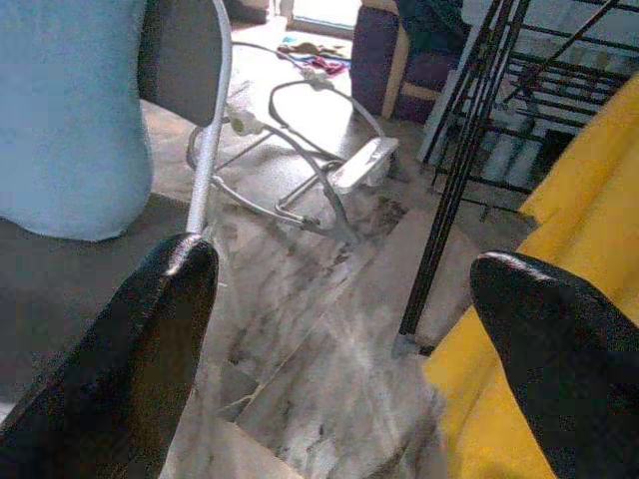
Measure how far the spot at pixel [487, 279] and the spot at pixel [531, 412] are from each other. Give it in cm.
3.0 centimetres
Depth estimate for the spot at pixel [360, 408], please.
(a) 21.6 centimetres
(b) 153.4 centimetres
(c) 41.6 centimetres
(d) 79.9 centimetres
(d) 79.9 centimetres
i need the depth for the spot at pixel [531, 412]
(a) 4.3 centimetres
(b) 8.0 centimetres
(b) 8.0 centimetres
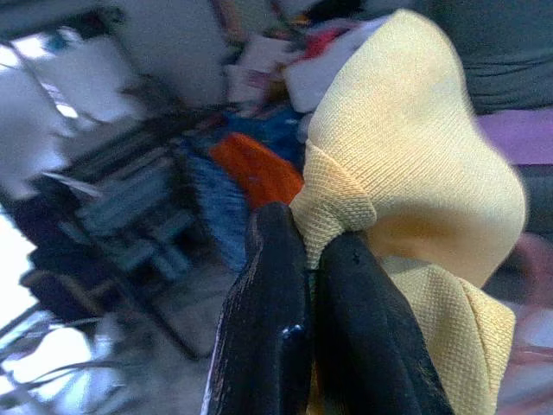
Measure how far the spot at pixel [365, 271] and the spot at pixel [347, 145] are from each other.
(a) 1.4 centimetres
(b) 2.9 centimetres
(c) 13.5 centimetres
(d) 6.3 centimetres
(b) 2.9 centimetres
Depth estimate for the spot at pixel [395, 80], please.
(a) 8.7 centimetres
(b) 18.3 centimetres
(a) 8.7 centimetres
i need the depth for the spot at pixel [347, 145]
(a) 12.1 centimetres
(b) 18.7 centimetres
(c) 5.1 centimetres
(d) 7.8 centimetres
(d) 7.8 centimetres
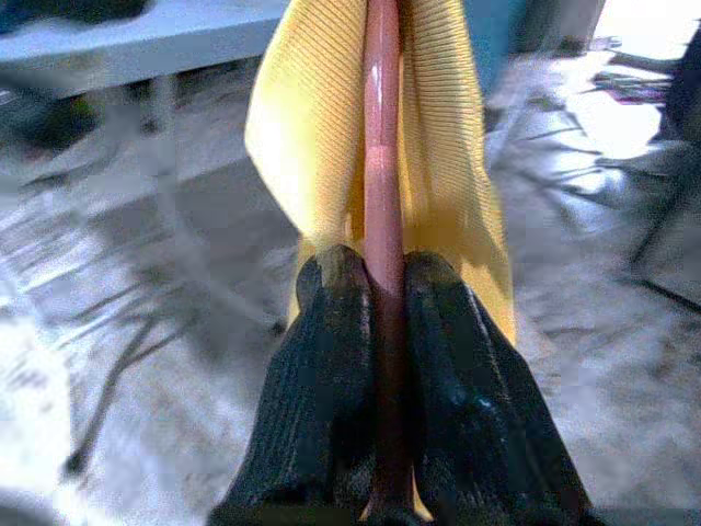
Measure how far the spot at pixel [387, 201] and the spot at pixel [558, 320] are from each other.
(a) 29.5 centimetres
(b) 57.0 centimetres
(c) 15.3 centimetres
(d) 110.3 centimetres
(d) 110.3 centimetres
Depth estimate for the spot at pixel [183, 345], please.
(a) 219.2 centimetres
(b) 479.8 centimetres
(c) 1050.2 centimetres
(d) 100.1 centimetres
(d) 100.1 centimetres
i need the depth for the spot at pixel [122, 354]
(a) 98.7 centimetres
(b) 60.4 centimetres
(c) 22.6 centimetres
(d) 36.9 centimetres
(a) 98.7 centimetres
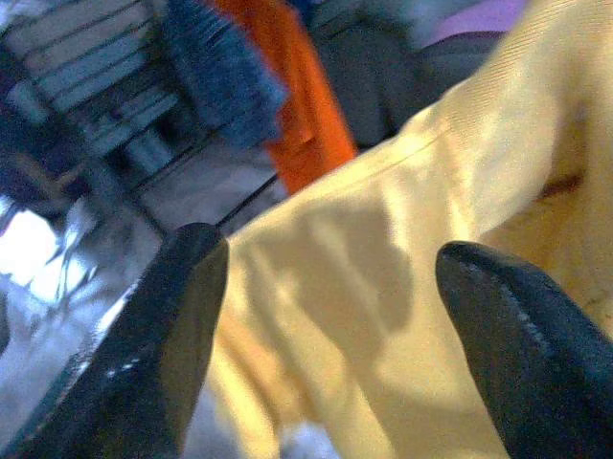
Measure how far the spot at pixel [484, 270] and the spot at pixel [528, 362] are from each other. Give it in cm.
1.9 centimetres
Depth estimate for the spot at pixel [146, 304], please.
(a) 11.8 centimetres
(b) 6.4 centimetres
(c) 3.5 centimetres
(b) 6.4 centimetres
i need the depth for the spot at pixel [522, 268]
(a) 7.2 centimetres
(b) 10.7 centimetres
(a) 7.2 centimetres
